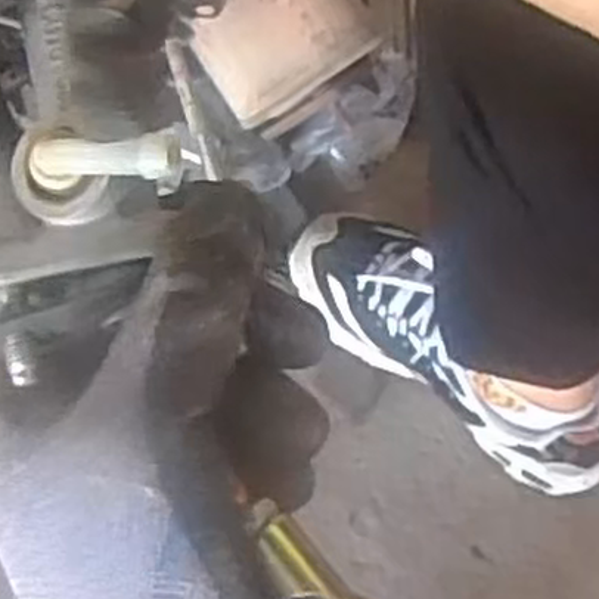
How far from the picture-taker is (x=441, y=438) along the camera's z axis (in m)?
0.834

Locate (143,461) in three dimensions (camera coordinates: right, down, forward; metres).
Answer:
(-0.031, 0.032, 0.218)

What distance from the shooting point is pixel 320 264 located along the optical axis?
80.7 centimetres

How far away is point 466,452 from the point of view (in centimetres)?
83.4

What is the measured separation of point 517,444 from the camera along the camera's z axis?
0.768 meters

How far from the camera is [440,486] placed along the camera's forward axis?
826 millimetres

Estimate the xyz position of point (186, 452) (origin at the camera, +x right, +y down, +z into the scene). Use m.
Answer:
(-0.023, 0.030, 0.223)

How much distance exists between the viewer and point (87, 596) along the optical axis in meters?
0.222

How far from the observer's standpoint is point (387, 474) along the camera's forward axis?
2.712ft

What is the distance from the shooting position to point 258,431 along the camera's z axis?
0.882 ft

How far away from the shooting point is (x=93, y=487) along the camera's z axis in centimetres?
21.8

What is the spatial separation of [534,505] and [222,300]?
63.0 cm

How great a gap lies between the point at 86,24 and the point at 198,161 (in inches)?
25.54

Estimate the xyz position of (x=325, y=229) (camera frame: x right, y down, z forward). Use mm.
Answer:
(18, -54, 813)
